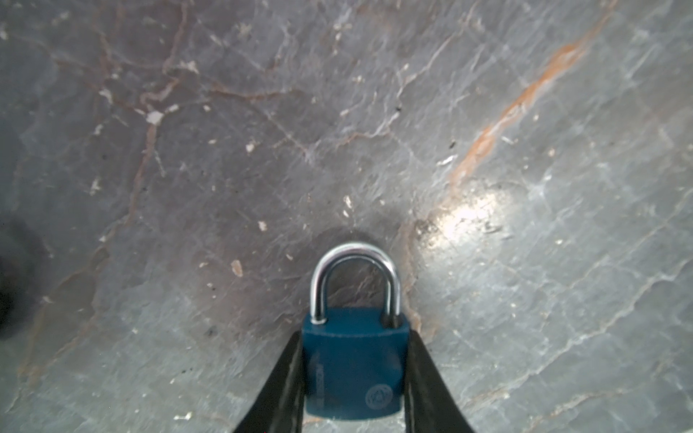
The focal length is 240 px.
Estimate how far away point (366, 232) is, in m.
0.09
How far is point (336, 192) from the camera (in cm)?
8.4
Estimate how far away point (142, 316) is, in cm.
9.6
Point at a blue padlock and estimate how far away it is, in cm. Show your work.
Pixel: (354, 343)
Endpoints: (302, 330), (409, 330)
Apparent size = 409 − 302 = 107 px
Physical size ≈ 3.5 cm
Distance = focal length × physical size ÷ apparent size = 240 × 3.5 ÷ 107 = 7.9 cm
